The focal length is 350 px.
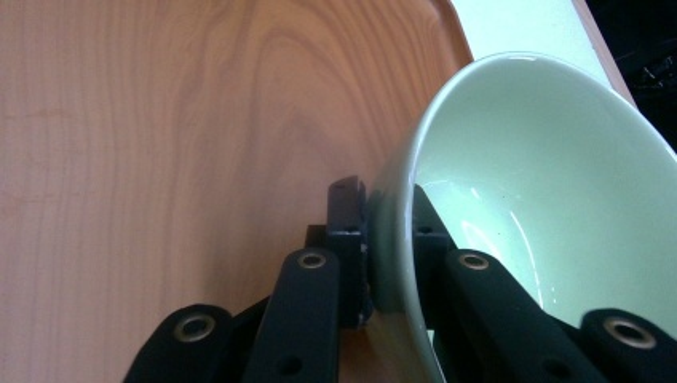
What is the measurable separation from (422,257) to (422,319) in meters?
0.013

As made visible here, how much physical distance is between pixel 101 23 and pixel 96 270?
0.360 feet

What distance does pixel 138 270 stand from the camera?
0.420 feet

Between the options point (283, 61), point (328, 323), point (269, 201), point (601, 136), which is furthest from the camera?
point (283, 61)

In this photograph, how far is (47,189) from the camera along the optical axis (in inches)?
4.90

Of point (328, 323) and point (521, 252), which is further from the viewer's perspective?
point (521, 252)

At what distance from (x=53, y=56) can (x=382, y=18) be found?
18.8 centimetres

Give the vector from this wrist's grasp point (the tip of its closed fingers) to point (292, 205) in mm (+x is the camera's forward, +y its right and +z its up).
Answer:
(50, -30, 0)

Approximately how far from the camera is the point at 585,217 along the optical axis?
0.126 m

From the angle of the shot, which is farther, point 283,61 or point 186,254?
point 283,61

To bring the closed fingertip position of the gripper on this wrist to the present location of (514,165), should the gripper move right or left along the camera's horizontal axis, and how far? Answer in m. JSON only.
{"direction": "right", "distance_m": 0.060}

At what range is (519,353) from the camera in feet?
0.159

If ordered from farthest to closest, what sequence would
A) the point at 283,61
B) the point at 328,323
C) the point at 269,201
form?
1. the point at 283,61
2. the point at 269,201
3. the point at 328,323

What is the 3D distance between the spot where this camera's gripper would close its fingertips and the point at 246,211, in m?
0.063

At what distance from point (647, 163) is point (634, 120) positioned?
1.4 centimetres

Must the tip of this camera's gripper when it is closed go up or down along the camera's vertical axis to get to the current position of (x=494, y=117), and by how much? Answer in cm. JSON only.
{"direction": "up", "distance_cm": 3.1}

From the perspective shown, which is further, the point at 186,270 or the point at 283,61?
the point at 283,61

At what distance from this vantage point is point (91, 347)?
115 mm

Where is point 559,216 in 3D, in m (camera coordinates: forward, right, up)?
(0.135, 0.087, -0.010)

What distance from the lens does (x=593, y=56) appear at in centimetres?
37.9

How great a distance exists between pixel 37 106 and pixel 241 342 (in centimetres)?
13.4

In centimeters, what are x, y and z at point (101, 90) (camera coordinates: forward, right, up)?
(14.4, -9.9, 4.2)

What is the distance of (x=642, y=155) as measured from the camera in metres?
0.100

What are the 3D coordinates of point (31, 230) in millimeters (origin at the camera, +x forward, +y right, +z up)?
(119, -106, -14)

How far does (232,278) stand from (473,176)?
0.107 metres

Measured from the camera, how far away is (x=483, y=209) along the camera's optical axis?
150 millimetres

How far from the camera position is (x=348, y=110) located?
196 millimetres
